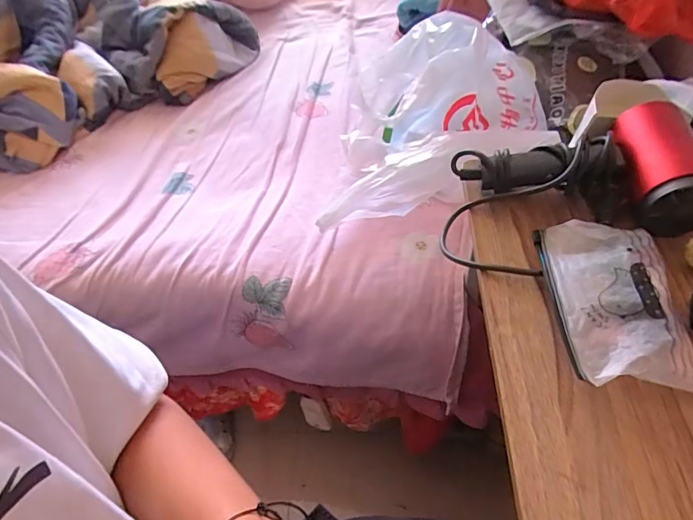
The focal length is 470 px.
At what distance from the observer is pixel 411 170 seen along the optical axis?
65.8 centimetres

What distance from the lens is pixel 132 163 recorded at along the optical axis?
0.976 m

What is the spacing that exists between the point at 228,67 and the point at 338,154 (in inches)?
17.80

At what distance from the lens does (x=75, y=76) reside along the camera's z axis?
3.377 feet

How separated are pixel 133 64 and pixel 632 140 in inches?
39.65

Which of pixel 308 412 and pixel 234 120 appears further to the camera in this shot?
pixel 234 120

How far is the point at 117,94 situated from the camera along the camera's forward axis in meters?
1.063

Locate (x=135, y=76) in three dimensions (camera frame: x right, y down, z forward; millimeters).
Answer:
(-460, -399, 1037)

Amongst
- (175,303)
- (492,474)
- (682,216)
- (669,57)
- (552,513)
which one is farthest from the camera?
(492,474)

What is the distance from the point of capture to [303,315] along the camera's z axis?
679mm

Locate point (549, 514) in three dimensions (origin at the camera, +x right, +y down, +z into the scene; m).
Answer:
(0.131, 0.164, 0.294)

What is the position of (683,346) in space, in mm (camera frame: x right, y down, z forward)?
(252, 65, 344)

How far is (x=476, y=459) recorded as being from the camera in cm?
105.6

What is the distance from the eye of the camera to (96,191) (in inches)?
36.24

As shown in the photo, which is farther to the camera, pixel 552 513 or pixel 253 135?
pixel 253 135

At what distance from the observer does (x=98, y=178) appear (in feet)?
3.129

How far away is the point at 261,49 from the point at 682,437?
1.239m

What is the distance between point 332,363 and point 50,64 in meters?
0.950

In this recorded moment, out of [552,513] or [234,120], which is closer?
[552,513]

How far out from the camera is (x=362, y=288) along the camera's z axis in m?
0.676

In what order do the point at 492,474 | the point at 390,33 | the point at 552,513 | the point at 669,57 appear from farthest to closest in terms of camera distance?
the point at 390,33 > the point at 492,474 > the point at 669,57 > the point at 552,513

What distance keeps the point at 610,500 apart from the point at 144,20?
3.999 ft

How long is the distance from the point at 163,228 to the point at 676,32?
95.8 cm
